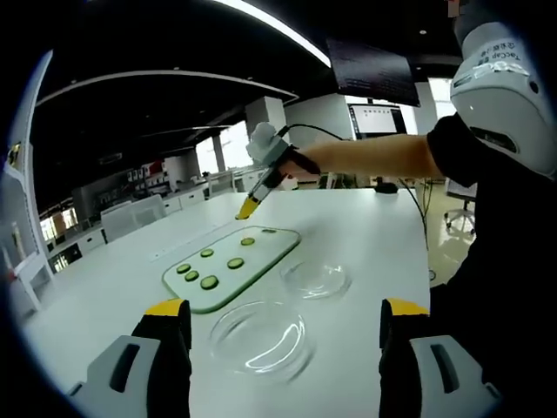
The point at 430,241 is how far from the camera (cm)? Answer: That's 151.0cm.
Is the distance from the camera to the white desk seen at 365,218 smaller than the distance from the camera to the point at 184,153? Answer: yes
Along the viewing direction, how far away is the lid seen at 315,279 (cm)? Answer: Maybe 26.5cm.
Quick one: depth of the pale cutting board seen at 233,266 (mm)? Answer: The depth is 319mm.
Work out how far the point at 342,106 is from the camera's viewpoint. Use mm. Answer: I'd estimate 4053mm.
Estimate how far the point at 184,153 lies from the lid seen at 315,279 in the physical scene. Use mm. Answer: About 6791mm, straight-line.
